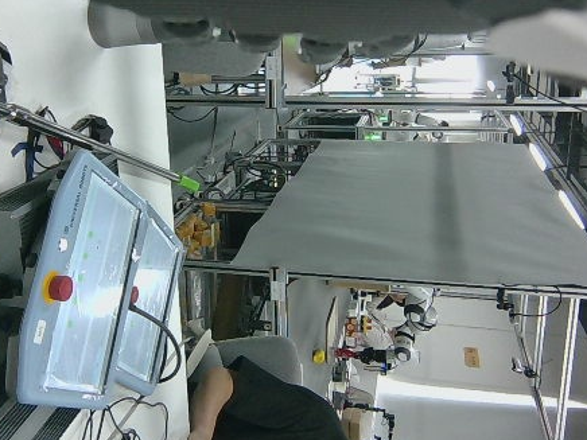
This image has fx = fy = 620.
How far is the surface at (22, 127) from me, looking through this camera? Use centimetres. It's about 78.2 centimetres away.
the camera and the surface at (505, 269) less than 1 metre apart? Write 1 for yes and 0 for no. 0
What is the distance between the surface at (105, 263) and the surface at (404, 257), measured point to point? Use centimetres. That's roughly 130.2 centimetres.
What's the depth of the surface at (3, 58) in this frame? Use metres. Looks like 0.694 metres.
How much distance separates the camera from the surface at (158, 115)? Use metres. The surface at (158, 115) sits about 1.164 metres away.
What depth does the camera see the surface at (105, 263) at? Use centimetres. It's roughly 84.3 centimetres from the lens.
